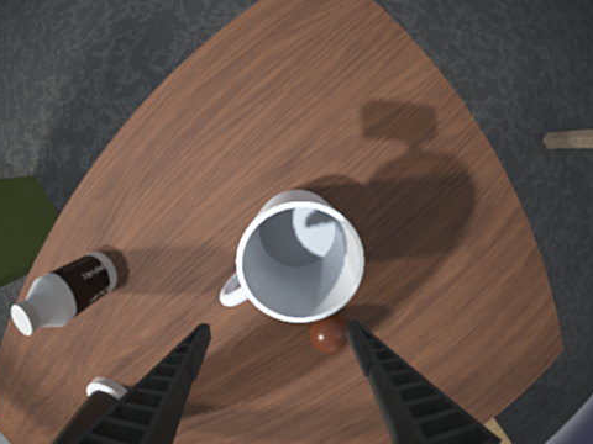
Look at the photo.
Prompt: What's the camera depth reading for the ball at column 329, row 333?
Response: Around 26.2 cm.

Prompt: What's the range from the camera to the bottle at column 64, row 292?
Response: It's about 19.6 cm away.

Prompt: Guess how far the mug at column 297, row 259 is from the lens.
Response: It's 28.4 cm away.

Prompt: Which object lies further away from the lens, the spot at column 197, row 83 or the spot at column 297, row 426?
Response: That's the spot at column 297, row 426.

